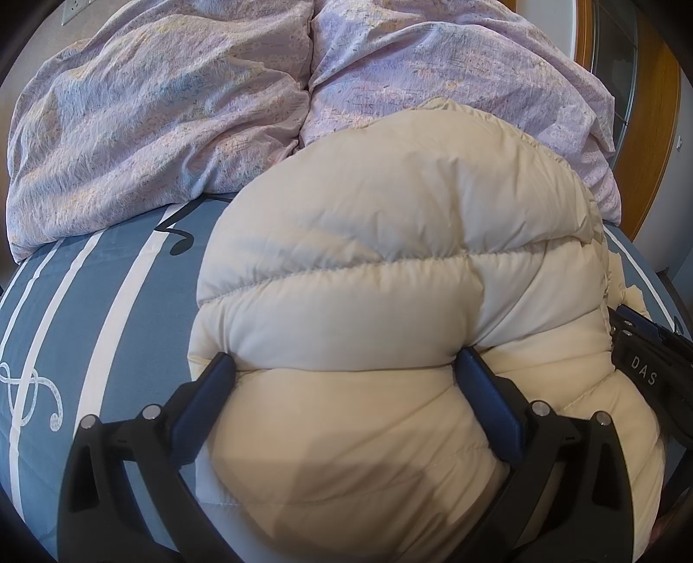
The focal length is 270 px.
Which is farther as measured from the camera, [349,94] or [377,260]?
[349,94]

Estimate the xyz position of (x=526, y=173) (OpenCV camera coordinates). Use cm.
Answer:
(7.0, -4.2, 8.0)

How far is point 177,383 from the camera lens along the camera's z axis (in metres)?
0.127

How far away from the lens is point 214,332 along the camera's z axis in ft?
0.307

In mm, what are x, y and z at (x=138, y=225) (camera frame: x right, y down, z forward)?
(-242, -67, 239)

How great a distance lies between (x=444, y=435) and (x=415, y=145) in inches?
3.87

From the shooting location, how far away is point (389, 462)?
0.068 meters

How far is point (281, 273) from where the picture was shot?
85 mm

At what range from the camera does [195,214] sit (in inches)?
9.75

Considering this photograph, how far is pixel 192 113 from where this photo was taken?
21.8 cm

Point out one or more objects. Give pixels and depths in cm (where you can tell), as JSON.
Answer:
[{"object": "lilac duvet", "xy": [173, 108], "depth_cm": 20.2}, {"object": "blue striped bedsheet", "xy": [108, 312]}, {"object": "beige puffer jacket", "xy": [390, 268], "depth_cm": 8.2}]

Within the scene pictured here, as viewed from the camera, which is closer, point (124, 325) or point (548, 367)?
point (548, 367)

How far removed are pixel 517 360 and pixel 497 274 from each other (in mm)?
42

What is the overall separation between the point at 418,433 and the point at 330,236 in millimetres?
69

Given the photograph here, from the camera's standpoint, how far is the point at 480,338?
0.097 meters

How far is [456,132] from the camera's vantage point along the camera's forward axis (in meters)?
0.084

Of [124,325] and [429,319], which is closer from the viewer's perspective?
[429,319]

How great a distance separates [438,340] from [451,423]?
0.031m
